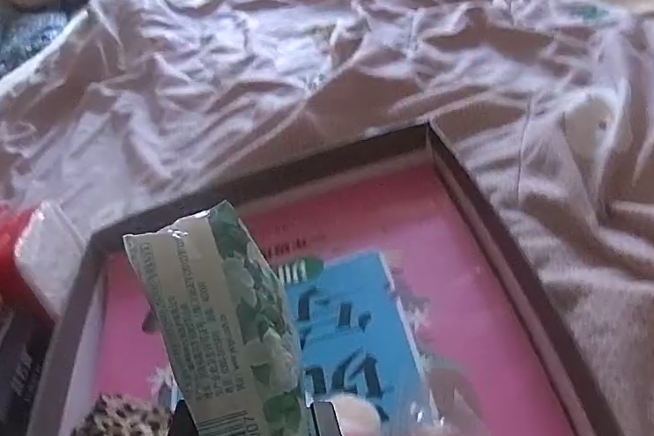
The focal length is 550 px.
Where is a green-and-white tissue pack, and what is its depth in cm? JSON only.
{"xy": [217, 299], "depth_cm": 10.5}
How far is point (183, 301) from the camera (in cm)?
10.5
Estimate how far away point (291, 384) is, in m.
0.103
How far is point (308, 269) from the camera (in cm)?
28.3
